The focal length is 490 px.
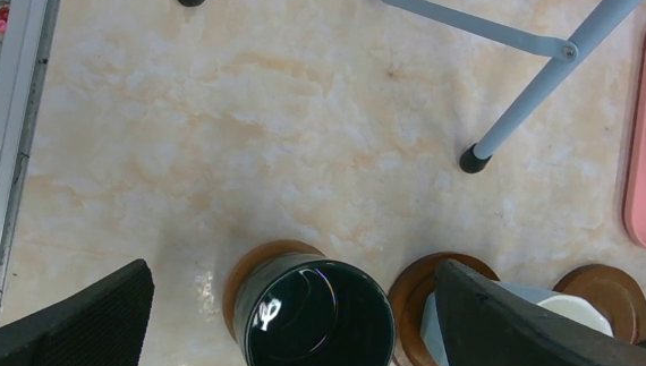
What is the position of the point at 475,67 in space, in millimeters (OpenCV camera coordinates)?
(124, -94, 413)

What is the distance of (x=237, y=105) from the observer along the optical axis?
351 mm

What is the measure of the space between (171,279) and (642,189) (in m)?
0.420

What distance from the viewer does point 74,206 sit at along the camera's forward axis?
31.5cm

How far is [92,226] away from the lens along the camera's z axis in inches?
12.53

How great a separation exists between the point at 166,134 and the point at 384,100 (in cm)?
16.7

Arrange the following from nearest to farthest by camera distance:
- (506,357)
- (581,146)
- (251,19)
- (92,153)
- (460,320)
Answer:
1. (506,357)
2. (460,320)
3. (92,153)
4. (251,19)
5. (581,146)

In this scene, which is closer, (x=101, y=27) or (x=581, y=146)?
(x=101, y=27)

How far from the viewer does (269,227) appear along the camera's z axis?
0.356 metres

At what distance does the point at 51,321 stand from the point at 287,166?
0.275 metres

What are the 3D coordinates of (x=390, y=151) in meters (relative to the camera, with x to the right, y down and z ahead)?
(0.052, -0.024, 0.388)

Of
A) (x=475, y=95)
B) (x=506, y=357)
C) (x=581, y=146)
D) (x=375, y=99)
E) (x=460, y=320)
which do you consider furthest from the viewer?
(x=581, y=146)

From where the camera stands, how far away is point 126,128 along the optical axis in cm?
32.7

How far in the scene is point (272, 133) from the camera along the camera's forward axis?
358 mm

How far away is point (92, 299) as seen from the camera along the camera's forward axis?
0.103 m

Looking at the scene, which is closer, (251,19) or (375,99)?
(251,19)

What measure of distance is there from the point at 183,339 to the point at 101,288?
0.242 metres

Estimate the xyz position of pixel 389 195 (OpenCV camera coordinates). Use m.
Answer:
(0.051, 0.010, 0.386)

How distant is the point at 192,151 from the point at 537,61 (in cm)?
30.0

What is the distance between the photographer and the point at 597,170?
45.1cm

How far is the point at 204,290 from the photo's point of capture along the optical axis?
340 mm

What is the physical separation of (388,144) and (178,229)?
171 mm

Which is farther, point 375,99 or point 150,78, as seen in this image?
point 375,99
